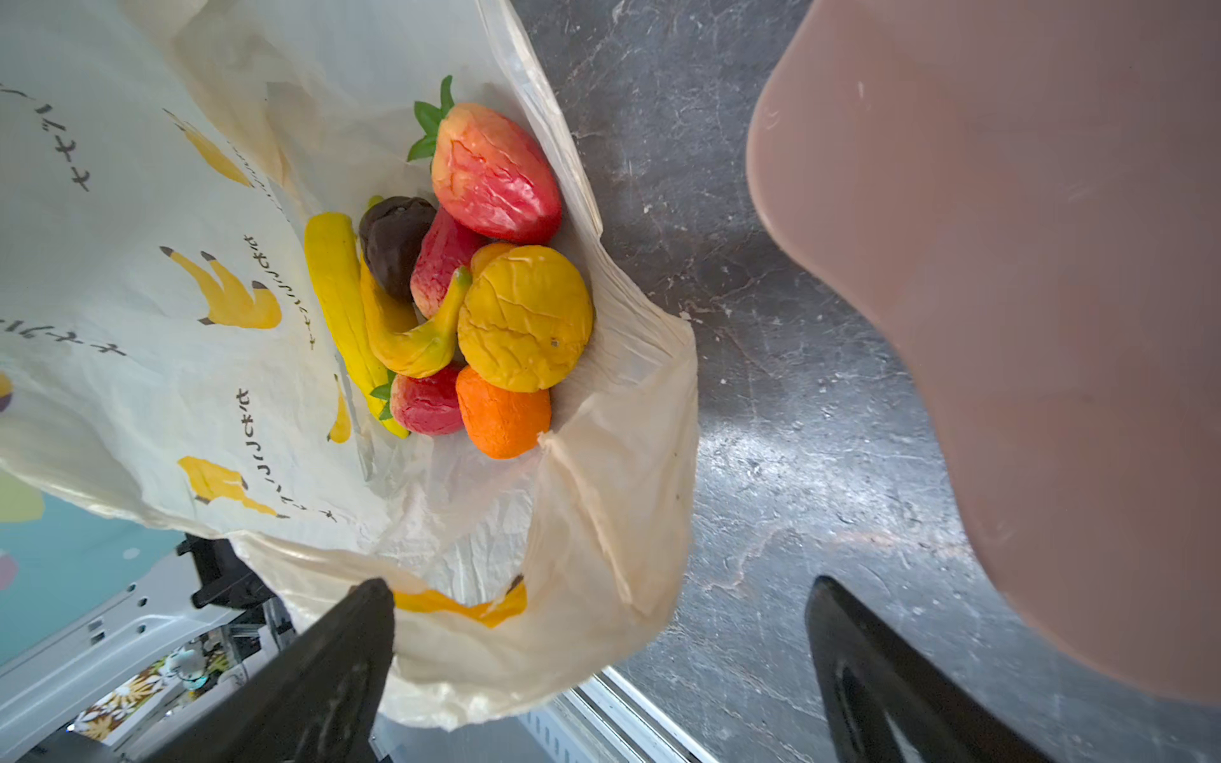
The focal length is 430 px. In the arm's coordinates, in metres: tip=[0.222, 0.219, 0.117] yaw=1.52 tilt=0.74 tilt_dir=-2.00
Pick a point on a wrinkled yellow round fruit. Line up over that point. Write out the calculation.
Wrinkled yellow round fruit: at (528, 308)
Spot straight below the gripper: (777, 457)
Offset right in the image ~ -0.100 m
Offset up in the image ~ 0.054 m
Image right, in the arm's axes = (cos(yaw), sin(yaw)) = (cos(1.52), sin(1.52)) = (0.051, 0.999)
Image up, in the arm's axes = (-sin(yaw), cos(yaw)) = (-0.999, 0.051)
Move = offset right * image right + offset up * image up = -0.100 * (0.051, 0.999) + 0.054 * (-0.999, 0.051) = (-0.059, -0.097) m
Goal = tip + move = (0.222, 0.219) + (-0.059, -0.097) = (0.163, 0.122) m
Distance to move = sqrt((-0.059)**2 + (-0.097)**2) = 0.114 m
Lined up before the move (within 0.02 m)? 0.114 >= 0.02, so no
